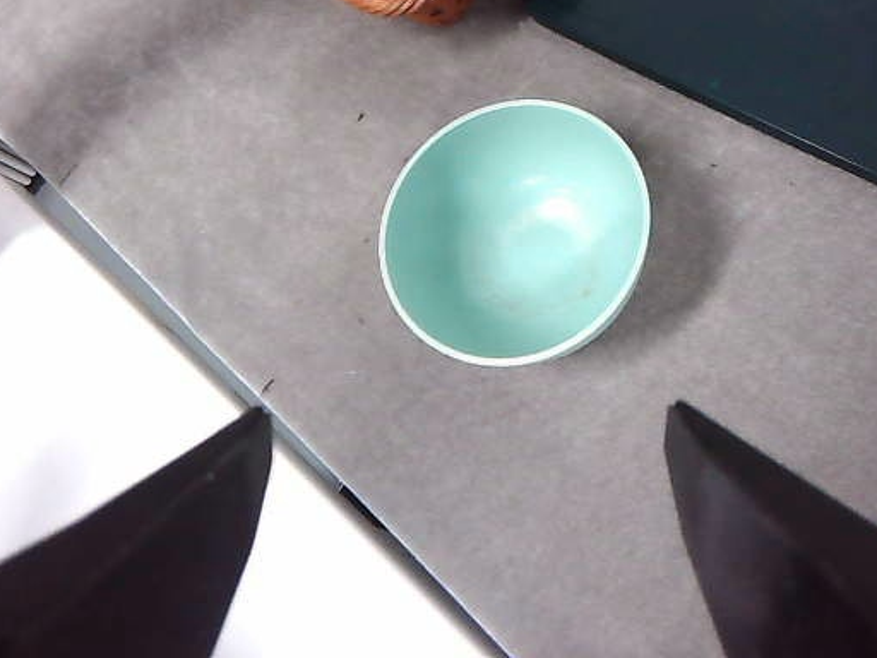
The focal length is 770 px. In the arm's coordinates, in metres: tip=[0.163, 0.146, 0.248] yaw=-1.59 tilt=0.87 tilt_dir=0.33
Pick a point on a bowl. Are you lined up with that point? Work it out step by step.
Bowl: at (516, 220)
Where the gripper would land, going straight down: (671, 534)
Error right in the picture ≈ -0.059 m
Error up in the picture ≈ 0.145 m
Picture right, in the arm's axes = (cos(yaw), sin(yaw)) = (cos(-1.59), sin(-1.59)) = (-0.019, -1.000)
Picture up, in the arm's axes = (-sin(yaw), cos(yaw)) = (1.000, -0.019)
Move = error right · picture right + error up · picture up = -0.059 · (-0.019, -1.000) + 0.145 · (1.000, -0.019) = (0.146, 0.056) m
New position = tip + move = (0.163, 0.146) + (0.146, 0.056) = (0.309, 0.202) m
Length of the move = √(0.146² + 0.056²) = 0.156 m
Lined up (within 0.02 m)? 0.156 ≥ 0.02, so no
